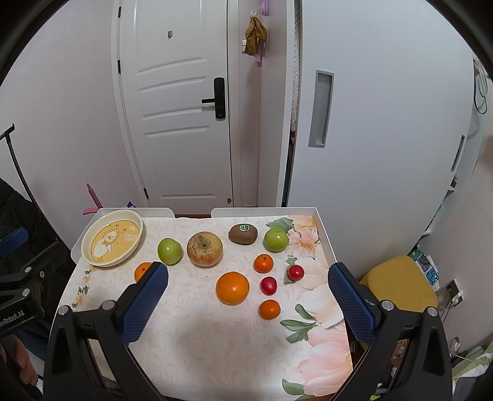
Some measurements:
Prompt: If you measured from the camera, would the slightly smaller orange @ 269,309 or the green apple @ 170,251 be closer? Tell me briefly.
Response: The slightly smaller orange, by the look of it.

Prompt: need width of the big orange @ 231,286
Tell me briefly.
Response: Around 56 millimetres, I'd say.

